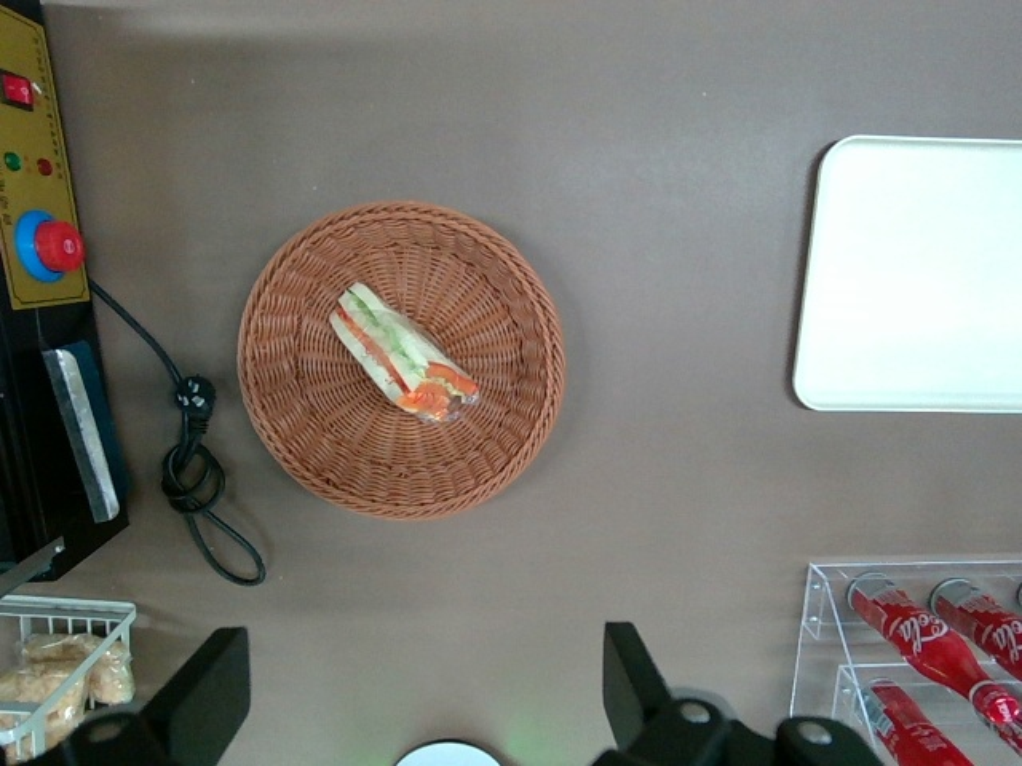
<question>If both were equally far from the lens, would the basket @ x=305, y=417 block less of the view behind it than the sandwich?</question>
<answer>no</answer>
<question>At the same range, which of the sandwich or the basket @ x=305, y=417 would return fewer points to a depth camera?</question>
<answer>the sandwich</answer>
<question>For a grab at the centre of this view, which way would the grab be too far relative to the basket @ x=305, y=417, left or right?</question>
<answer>right</answer>
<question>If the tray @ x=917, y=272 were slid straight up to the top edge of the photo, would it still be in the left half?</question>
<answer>no</answer>
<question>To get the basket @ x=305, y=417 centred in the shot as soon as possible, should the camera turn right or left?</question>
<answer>left</answer>
